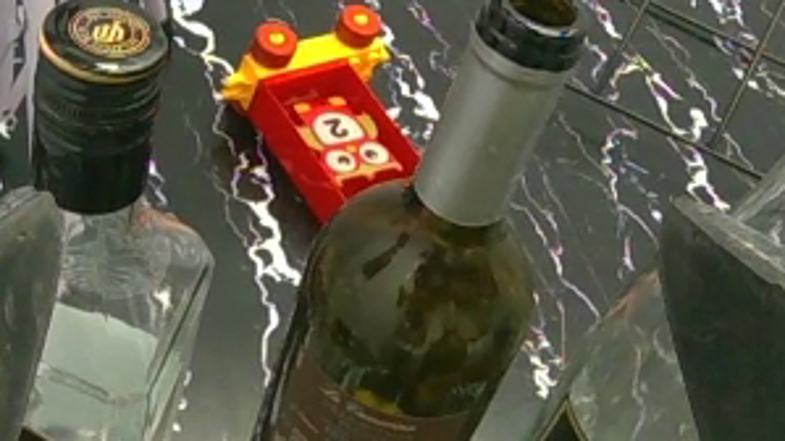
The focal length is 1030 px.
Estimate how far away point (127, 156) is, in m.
0.248
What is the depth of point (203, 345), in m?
0.508
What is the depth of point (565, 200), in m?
0.659
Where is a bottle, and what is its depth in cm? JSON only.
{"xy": [410, 318], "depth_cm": 30.4}
